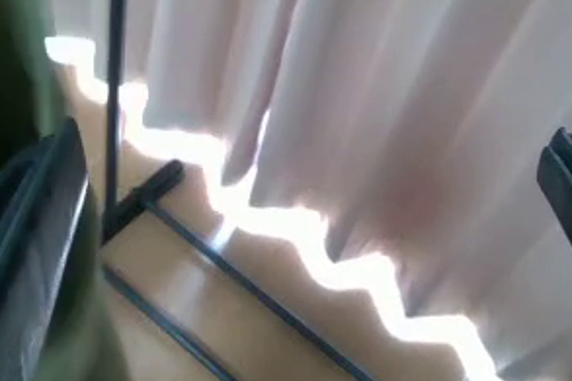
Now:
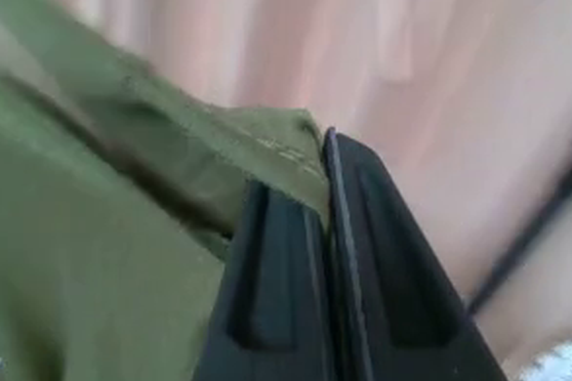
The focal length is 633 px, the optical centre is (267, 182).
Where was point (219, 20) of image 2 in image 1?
[407, 18]
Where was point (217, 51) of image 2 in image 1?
[396, 50]
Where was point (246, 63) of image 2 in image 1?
[426, 67]
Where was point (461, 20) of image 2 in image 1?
out of view
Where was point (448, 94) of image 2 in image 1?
out of view
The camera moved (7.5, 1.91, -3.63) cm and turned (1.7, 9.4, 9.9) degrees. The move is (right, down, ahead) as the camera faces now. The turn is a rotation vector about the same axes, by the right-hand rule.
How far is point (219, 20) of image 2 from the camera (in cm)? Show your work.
Same point in image 1: (407, 18)
Lens distortion: small
Corrected for the turn = (407, 18) rotated by (-1.7, -9.4, -9.9) degrees = (273, 29)
Disparity in x = 273 − 219 = 54 px
Pixels from centre = 273 − 267 = 6 px
Depth = (focal length × move right − pixels from centre × move ahead) / disparity = (633 × 7.5 − 6 × (-3.63)) / 54 = (4747.5 − (-21.78)) / 54 = 4769.28 / 54 = 88.3 cm
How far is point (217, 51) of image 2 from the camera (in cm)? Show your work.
Same point in image 1: (396, 50)
Lens distortion: small
Corrected for the turn = (396, 50) rotated by (-1.7, -9.4, -9.9) degrees = (268, 61)
Disparity in x = 268 − 217 = 51 px
Pixels from centre = 268 − 267 = 1 px
Depth = (focal length × move right − pixels from centre × move ahead) / disparity = (633 × 7.5 − 1 × (-3.63)) / 51 = (4747.5 − (-3.63)) / 51 = 4751.13 / 51 = 93.2 cm
